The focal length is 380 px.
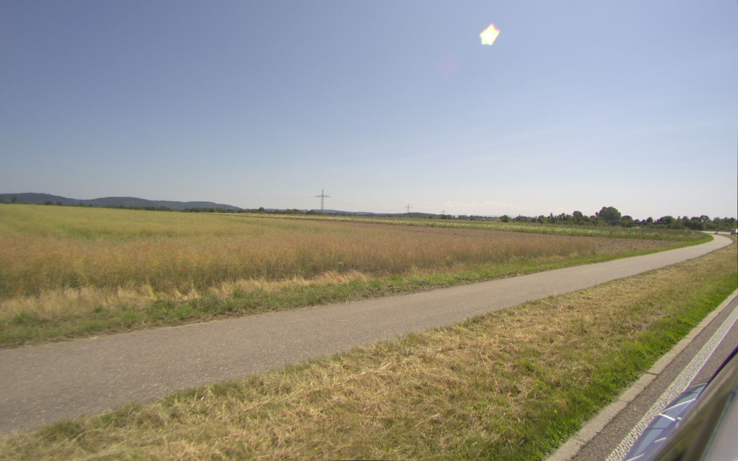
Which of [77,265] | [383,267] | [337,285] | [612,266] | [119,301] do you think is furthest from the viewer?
[612,266]

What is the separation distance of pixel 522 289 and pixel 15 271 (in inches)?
465

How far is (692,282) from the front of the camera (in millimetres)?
10287

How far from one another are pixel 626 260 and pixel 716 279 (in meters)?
11.4

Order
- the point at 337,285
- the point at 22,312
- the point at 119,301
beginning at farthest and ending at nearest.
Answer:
the point at 337,285, the point at 119,301, the point at 22,312

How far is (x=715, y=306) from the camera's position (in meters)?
7.41

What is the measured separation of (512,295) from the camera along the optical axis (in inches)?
402

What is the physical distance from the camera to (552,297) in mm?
9162

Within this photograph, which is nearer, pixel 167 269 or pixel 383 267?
pixel 167 269

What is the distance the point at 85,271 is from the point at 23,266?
1089 mm

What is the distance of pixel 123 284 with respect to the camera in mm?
7884

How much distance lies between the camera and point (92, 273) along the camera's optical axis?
315 inches

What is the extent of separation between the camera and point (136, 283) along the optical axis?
8.37 metres

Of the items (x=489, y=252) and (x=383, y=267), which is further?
(x=489, y=252)

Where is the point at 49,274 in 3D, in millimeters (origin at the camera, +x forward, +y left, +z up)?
(7155, 5911, -868)

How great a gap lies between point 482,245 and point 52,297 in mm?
14961

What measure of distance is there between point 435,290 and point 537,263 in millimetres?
8326

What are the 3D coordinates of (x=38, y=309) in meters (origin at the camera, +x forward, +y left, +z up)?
(6.68, 5.70, -1.41)

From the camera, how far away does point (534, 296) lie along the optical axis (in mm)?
10141

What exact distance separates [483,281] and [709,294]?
5.63 meters

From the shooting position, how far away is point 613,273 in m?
15.2

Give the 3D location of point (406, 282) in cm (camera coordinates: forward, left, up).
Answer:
(1115, -123, -158)

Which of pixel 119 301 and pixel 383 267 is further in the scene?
pixel 383 267
